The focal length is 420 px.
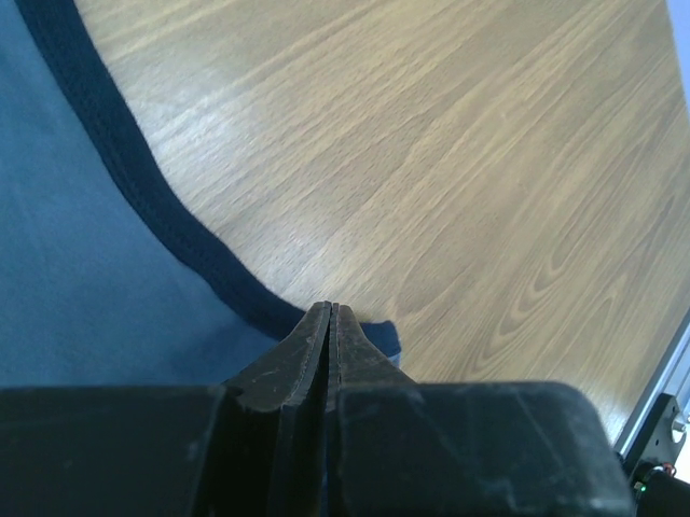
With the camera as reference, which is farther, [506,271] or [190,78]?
[506,271]

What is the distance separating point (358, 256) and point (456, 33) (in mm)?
132

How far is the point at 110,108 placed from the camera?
13.7cm

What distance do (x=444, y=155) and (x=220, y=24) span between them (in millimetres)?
124

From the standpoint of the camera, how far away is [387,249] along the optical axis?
0.207 meters

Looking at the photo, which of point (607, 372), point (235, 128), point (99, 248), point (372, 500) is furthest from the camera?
point (607, 372)

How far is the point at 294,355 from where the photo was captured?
0.308 ft

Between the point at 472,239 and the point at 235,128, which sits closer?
the point at 235,128

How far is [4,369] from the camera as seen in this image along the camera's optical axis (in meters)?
0.127

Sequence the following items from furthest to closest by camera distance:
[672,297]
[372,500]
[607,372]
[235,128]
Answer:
[672,297], [607,372], [235,128], [372,500]

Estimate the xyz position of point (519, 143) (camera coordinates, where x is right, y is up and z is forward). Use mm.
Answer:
(105, 74, 256)

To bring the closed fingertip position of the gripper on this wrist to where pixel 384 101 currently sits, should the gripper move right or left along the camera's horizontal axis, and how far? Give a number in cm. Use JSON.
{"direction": "right", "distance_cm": 2.3}

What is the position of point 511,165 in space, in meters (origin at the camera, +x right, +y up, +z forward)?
(0.099, 0.060, 0.253)

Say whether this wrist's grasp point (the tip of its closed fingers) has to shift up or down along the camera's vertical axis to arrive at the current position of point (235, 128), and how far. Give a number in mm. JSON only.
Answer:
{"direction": "up", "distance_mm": 69}

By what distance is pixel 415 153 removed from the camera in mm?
212

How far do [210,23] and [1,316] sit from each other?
0.121m

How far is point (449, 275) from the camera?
0.231m

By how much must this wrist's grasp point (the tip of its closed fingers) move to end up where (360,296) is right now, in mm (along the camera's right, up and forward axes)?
(12, 1, 51)

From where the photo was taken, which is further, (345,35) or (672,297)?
(672,297)

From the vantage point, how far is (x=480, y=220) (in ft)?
0.793

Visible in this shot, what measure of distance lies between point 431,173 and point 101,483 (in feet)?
0.684

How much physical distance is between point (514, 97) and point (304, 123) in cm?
14.5

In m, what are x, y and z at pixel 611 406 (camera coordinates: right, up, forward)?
(0.220, -0.119, 0.348)

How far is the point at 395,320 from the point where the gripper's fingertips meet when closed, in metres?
0.071

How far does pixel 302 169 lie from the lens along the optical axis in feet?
0.585

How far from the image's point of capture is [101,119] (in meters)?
0.136
